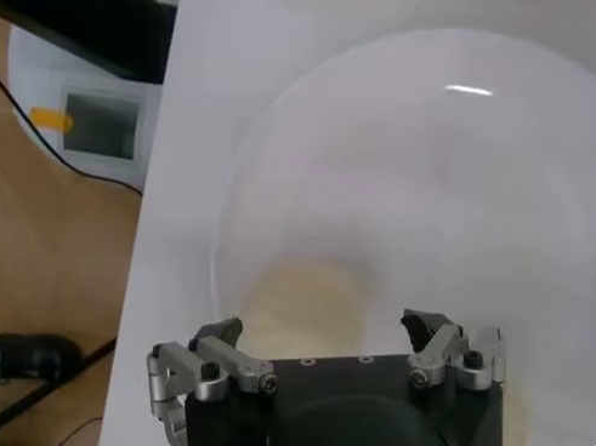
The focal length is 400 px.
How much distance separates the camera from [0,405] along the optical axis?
104.0cm

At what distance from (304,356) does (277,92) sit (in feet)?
0.63

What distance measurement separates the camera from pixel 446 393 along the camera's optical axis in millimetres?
143

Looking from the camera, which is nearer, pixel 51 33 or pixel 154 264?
pixel 154 264

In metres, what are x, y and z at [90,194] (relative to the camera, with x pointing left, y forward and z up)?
(0.548, 1.059, 0.075)

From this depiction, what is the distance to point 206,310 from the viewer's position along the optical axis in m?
0.29

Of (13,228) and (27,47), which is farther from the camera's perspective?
(13,228)

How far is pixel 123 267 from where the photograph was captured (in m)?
1.04

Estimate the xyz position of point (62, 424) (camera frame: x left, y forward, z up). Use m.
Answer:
(0.613, 1.027, -0.526)

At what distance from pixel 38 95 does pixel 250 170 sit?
0.80m

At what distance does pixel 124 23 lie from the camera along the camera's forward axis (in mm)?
739

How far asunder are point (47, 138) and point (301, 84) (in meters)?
0.78

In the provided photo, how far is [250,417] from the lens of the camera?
132 millimetres

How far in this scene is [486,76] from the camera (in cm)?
27.7

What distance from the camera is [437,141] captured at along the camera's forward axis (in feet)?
0.93

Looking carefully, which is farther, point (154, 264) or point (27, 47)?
point (27, 47)

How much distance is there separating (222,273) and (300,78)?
15.4 cm
